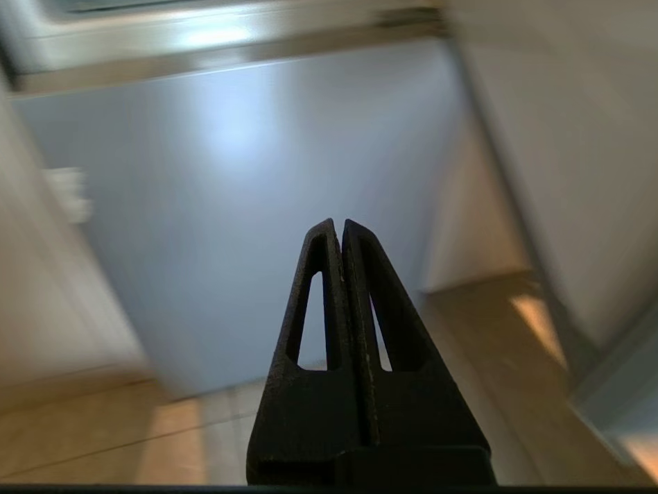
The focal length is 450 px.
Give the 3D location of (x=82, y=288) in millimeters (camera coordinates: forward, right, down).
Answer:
(807, -461, 76)

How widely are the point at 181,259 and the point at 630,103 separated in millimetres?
610

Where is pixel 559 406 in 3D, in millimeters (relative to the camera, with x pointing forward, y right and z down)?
(1036, 513, 358)

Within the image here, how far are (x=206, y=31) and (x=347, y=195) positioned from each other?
1.037 ft

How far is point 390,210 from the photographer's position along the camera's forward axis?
791 mm

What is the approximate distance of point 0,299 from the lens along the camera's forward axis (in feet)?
2.527

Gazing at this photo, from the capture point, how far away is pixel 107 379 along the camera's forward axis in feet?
3.342

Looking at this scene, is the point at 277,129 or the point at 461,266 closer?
the point at 277,129

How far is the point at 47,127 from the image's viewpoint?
1.687ft

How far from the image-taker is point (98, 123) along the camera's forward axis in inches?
20.90

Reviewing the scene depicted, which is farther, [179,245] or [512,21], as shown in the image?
[179,245]

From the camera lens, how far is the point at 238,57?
0.552 metres

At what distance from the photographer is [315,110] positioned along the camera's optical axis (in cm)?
61.3

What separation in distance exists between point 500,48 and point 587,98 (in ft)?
0.471

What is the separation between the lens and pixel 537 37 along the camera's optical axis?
0.459 m

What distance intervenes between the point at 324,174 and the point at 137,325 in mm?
438

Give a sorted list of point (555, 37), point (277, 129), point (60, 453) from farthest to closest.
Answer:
1. point (60, 453)
2. point (277, 129)
3. point (555, 37)

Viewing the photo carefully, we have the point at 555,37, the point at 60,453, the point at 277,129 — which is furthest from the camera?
the point at 60,453

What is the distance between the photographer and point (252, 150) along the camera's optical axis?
0.623 m

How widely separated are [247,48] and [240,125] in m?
0.096

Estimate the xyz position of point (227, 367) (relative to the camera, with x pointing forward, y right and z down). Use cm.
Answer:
(97.4, -22.6, 26.3)

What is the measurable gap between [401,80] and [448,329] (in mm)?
735

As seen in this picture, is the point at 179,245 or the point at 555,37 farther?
the point at 179,245
